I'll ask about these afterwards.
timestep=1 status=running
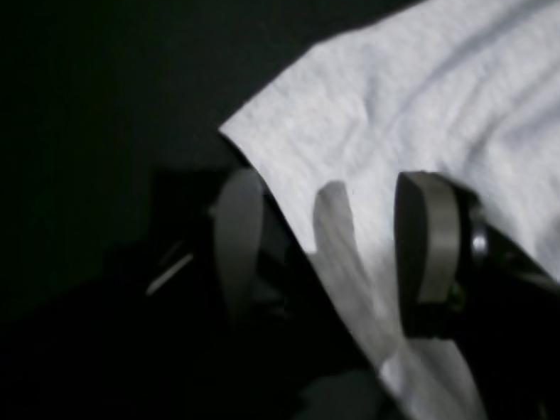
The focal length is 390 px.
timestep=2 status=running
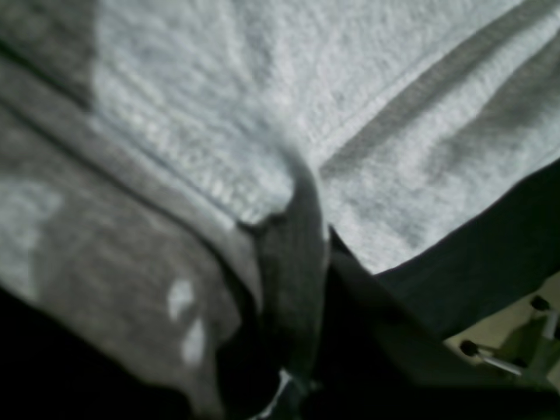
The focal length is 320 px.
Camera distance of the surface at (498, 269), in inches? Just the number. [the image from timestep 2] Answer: 8.1
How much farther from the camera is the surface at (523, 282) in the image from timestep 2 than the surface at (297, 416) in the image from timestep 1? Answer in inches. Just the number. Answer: 1.7
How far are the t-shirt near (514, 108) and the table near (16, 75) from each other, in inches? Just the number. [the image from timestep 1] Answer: 9.1
